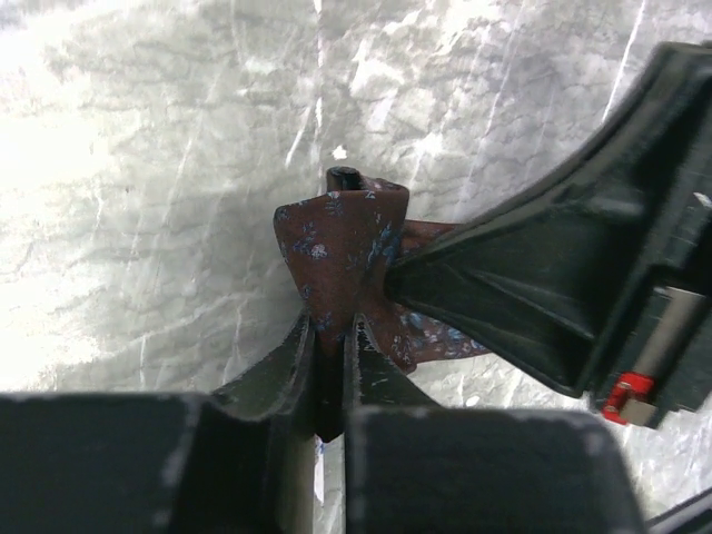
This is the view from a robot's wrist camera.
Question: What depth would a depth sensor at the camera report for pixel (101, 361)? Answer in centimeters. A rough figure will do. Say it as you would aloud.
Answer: fifteen centimetres

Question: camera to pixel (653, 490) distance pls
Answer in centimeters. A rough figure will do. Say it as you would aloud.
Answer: three centimetres

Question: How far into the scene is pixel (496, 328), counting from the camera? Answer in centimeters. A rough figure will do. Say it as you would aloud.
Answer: fifteen centimetres

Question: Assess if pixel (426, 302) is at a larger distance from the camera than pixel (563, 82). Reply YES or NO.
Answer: NO

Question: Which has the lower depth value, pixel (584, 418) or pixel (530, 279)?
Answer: pixel (584, 418)

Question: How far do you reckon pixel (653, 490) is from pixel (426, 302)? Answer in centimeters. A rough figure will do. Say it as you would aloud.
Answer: fourteen centimetres

